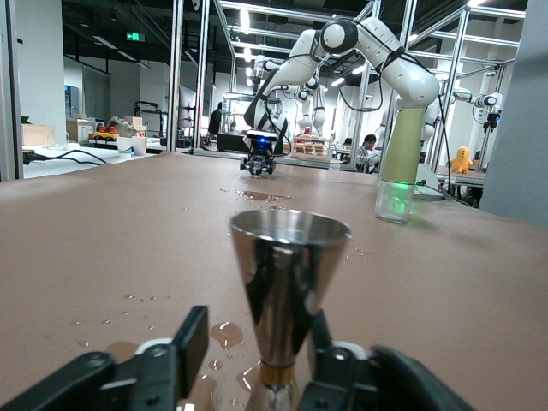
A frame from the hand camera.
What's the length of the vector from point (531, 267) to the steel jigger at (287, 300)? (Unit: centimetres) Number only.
53.2
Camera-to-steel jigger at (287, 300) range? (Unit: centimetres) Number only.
11.4
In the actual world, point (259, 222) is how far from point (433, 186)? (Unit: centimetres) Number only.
114.3
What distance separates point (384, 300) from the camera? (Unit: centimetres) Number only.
33.6
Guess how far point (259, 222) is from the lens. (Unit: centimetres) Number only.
13.5
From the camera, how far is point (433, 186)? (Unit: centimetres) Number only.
113.6
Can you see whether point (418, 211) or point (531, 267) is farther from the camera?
point (418, 211)
